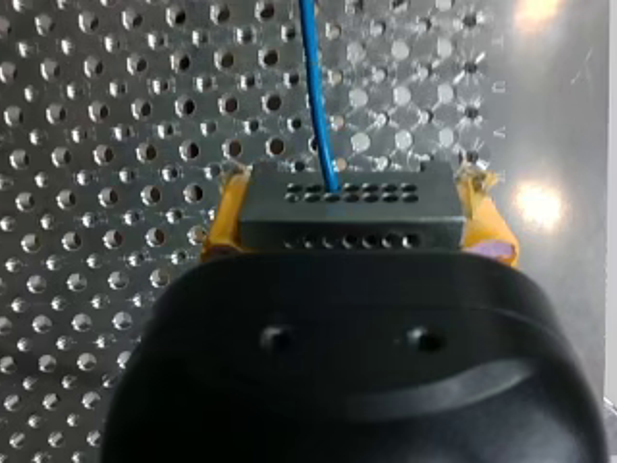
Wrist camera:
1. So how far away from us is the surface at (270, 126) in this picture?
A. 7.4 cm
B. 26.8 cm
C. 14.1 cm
B
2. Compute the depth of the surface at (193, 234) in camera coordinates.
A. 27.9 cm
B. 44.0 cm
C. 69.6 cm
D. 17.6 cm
A
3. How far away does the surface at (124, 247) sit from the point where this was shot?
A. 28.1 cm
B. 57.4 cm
A
